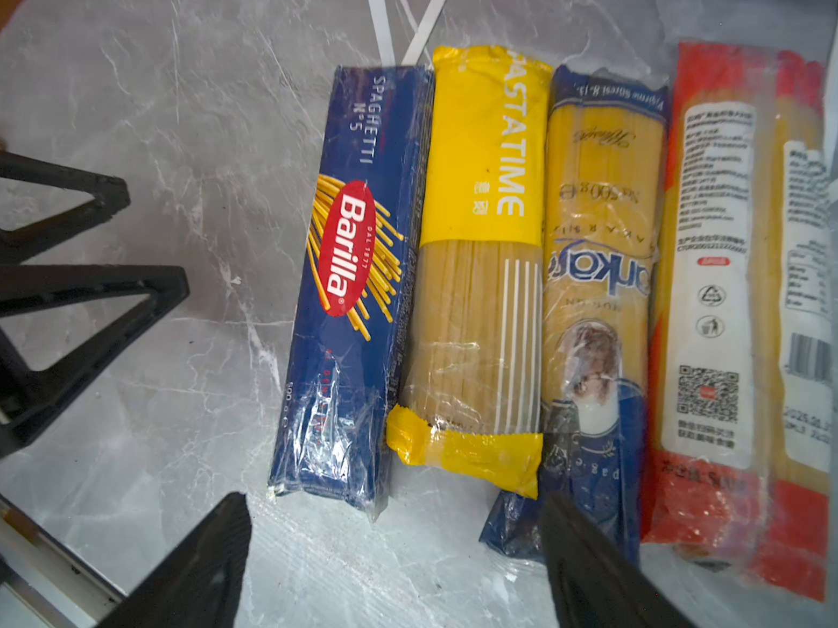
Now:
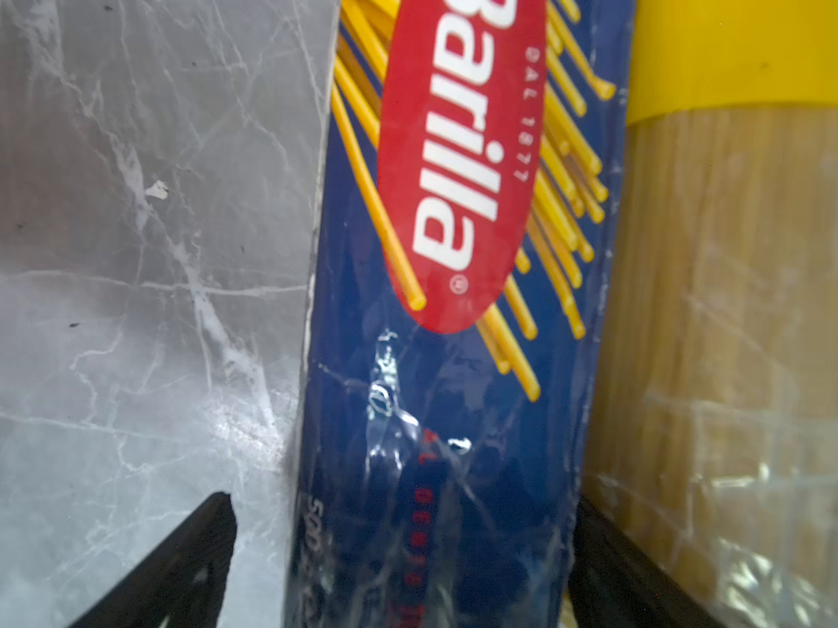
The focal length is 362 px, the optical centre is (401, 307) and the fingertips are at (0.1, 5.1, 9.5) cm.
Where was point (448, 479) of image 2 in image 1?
[335, 366]
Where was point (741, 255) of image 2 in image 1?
[445, 290]
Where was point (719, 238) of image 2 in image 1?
[439, 285]
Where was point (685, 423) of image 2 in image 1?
[428, 351]
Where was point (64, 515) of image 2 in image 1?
[173, 437]
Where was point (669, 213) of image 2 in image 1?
[425, 277]
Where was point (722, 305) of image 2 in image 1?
[439, 307]
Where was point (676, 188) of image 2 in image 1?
[427, 268]
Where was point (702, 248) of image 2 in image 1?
[433, 289]
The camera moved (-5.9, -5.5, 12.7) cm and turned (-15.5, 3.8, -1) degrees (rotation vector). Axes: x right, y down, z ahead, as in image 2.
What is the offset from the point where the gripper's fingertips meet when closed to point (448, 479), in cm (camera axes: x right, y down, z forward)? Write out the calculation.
Same point in image 1: (335, 366)
Lens distortion: small
Without the rotation = (335, 366) rotated by (15.5, -3.8, 1) degrees = (310, 266)
Shift in y = 266 - 479 = -213 px
Pixels from centre = 266 - 307 = -41 px
Depth = (focal length * move down - pixels from centre * move ahead) / shift = (362 * (-5.5) - (-41) * 12.7) / (-213) = (-1991 - (-520.7)) / (-213) = -1470.3 / (-213) = 6.9 cm
Right of the camera ≈ 0.9 cm
Down from the camera ≈ 3.1 cm
From the fingertips = (right, down, depth) - fingertips = (0.9, 3.1, 6.9) - (0.1, 5.1, 9.5) = (0.8, -2.0, -2.6) cm
Is that point where the fingertips would close? no
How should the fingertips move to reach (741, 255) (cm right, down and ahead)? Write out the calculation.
Same point in image 1: (445, 290)
Lens distortion: small
Without the rotation = (445, 290) rotated by (15.5, -3.8, 1) degrees = (423, 189)
Shift in x = 423 - 741 = -318 px
Pixels from centre = 423 - 401 = 22 px
Depth = (focal length * move right - pixels from centre * move ahead) / shift = (362 * (-5.9) - 22 * 12.7) / (-318) = (-2135.8 - 279.4) / (-318) = -2415.2 / (-318) = 7.6 cm
Right of the camera = (x - centre x) * depth / focal length = (741 - 401) * 7.6 / 362 = 7.1 cm
Down from the camera = (y - centre y) * depth / focal length = (255 - 307) * 7.6 / 362 = -1.1 cm
From the fingertips = (right, down, depth) - fingertips = (7.1, -1.1, 7.6) - (0.1, 5.1, 9.5) = (7.0, -6.2, -1.9) cm
Is that point where the fingertips would close? no
